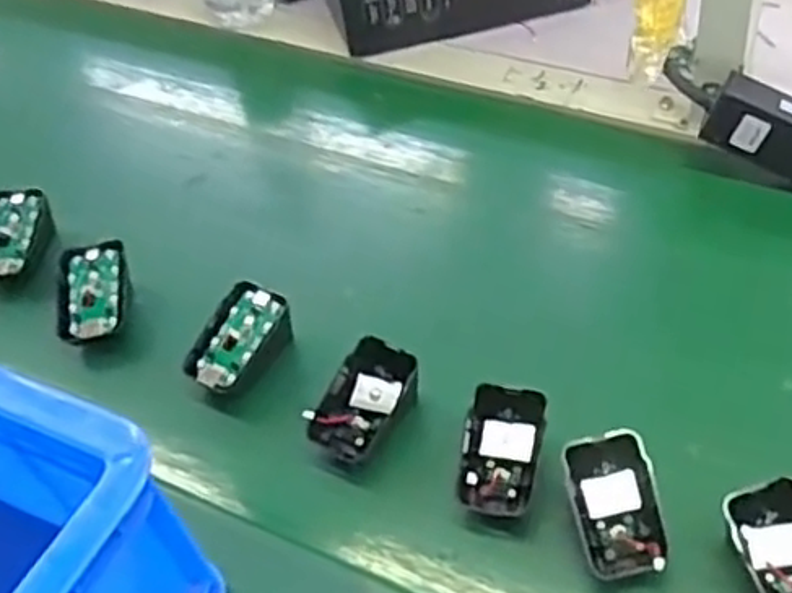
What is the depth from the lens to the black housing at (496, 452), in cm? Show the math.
Edges: (512, 387), (488, 517)
Physical size parallel to the image plane ≈ 7.4 cm
Size in the image = √((512 − 488)² + (517 − 387)²) = 132 px
Focal length ≈ 920 px
Depth = focal length × physical size ÷ size in the image = 920 × 7.4 ÷ 132 = 51.6 cm
